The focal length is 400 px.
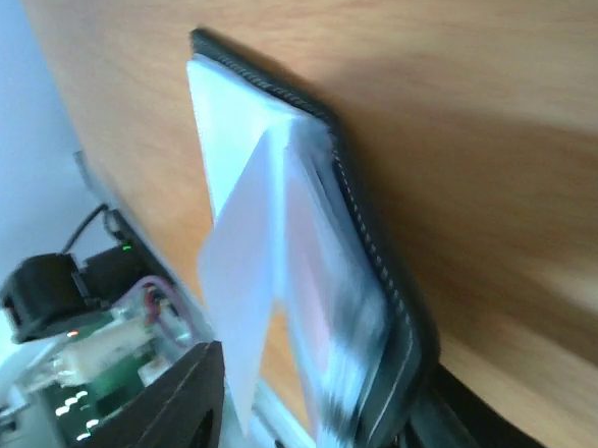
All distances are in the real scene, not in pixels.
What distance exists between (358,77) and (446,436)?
82 mm

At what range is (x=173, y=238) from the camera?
0.355 meters

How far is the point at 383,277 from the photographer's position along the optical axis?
8.1 cm

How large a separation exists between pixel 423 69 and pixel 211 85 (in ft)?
0.291

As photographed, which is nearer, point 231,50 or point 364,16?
point 364,16

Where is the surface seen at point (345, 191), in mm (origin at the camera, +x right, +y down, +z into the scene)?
(11, -8, 98)

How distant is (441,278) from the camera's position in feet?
0.355

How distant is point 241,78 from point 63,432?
1.252 m

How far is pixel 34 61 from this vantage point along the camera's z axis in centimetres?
60.8

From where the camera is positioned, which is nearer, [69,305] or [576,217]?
[576,217]

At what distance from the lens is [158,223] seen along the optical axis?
1.258 ft

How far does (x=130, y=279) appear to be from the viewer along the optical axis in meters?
0.486

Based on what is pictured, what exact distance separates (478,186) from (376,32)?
0.139ft

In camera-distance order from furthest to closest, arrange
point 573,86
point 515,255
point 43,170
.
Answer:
point 43,170 > point 515,255 > point 573,86

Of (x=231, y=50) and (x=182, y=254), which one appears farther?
(x=182, y=254)

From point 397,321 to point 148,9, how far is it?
0.634ft

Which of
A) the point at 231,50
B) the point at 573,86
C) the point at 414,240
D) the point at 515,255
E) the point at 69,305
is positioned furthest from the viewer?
the point at 69,305

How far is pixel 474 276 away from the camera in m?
0.098

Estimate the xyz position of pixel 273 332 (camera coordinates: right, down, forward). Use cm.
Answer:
(-1.5, 6.5, 24.3)

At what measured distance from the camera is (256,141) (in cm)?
14.0

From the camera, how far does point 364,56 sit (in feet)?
0.321

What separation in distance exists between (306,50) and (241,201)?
4.8cm

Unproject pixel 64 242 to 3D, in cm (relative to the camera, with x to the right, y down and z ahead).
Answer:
(-44.3, 3.6, 75.9)
